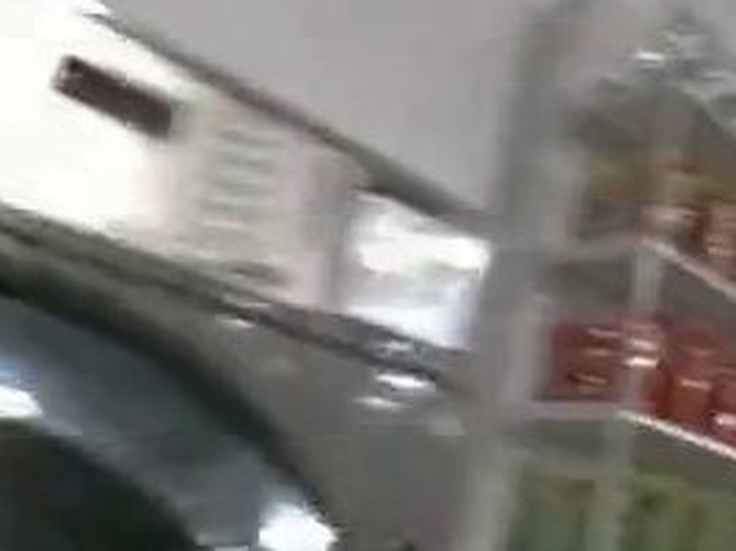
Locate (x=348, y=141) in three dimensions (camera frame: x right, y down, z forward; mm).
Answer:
(-27, -244, 1759)

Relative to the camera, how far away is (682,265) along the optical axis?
1.657m

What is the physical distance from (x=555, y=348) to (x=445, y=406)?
247 mm

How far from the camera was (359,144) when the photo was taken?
5.809ft

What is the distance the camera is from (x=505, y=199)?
6.463 feet

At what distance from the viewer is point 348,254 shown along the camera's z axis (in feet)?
5.680

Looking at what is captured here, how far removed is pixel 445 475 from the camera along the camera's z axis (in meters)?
1.802

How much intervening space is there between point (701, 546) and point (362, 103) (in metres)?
1.085

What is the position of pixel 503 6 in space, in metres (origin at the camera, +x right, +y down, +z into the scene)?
(0.298, -0.585, 2.020)

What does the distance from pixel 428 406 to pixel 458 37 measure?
766 mm

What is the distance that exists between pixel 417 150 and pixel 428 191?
3.27 inches

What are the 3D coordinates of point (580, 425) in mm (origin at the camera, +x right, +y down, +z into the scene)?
(374, 265, 1577)

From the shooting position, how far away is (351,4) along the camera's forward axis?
1.801m

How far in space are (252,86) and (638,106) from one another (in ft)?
2.326

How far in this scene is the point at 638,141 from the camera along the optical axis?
1.786 metres

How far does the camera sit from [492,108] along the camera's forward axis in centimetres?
198.0

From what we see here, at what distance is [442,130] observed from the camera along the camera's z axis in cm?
189.4

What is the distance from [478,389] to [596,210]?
0.438 meters
